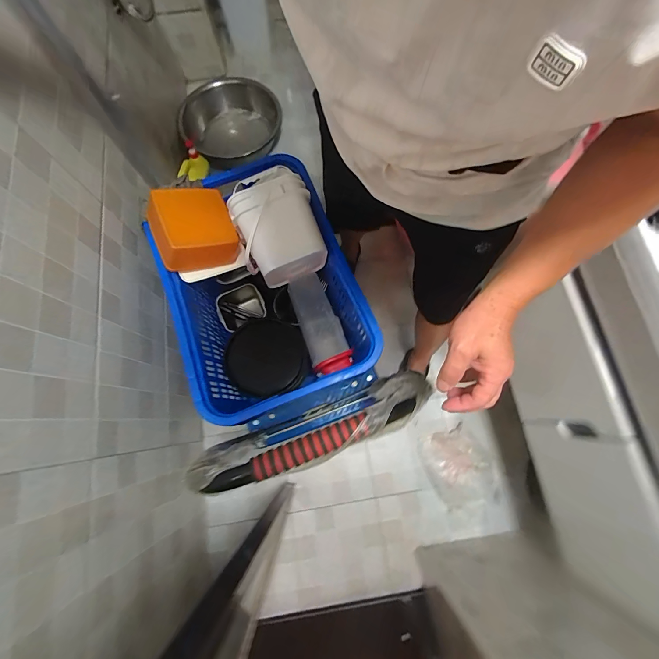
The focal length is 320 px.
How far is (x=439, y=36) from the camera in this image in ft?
0.637

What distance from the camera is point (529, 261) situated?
35.5 centimetres

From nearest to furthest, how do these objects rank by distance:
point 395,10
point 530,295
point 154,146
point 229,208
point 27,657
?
1. point 395,10
2. point 530,295
3. point 27,657
4. point 229,208
5. point 154,146

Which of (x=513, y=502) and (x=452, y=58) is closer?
(x=452, y=58)

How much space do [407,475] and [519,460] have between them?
0.392 meters

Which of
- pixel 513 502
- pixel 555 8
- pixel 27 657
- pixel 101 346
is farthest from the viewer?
pixel 513 502

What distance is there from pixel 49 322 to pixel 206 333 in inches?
14.03

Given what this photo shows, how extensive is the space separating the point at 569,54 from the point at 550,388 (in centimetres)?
73.4

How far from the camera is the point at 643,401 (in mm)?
524

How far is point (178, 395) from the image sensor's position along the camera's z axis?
1039 mm

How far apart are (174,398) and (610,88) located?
1.107 meters

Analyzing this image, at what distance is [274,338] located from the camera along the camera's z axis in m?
1.030

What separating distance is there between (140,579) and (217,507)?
346mm

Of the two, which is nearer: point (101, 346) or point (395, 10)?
point (395, 10)

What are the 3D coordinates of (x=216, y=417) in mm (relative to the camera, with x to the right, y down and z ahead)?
(-260, 203, 742)

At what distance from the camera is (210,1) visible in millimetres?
1533

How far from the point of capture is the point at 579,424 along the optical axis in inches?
26.31

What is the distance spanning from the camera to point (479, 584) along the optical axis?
34.13 inches

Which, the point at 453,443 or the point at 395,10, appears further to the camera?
the point at 453,443

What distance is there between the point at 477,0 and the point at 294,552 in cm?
129.6

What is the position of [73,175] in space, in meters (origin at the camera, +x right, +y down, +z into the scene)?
(-0.565, -0.339, 0.712)

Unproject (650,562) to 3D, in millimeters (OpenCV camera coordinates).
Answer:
(541, 393, 542)

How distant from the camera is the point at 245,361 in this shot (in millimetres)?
977
